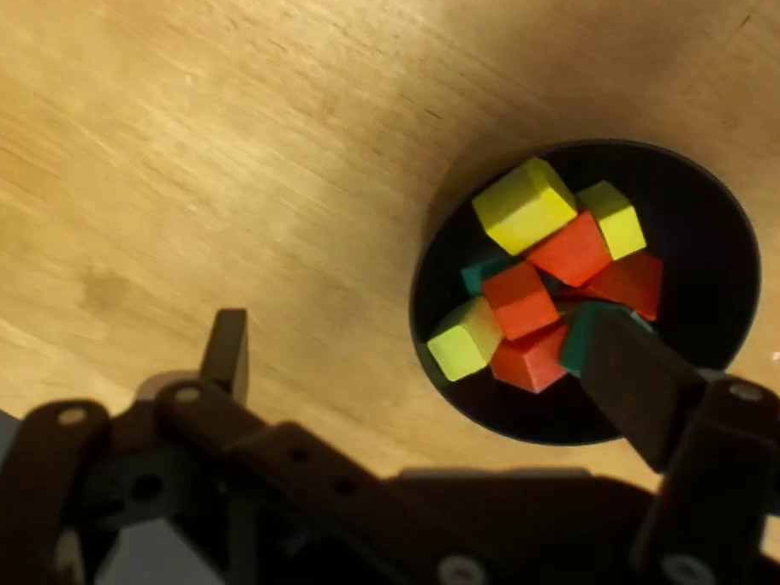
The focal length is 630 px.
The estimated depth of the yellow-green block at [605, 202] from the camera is 13.2 inches.
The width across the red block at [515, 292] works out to 1.1 inches.
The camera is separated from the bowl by 13.1 inches.
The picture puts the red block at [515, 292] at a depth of 13.3 inches.
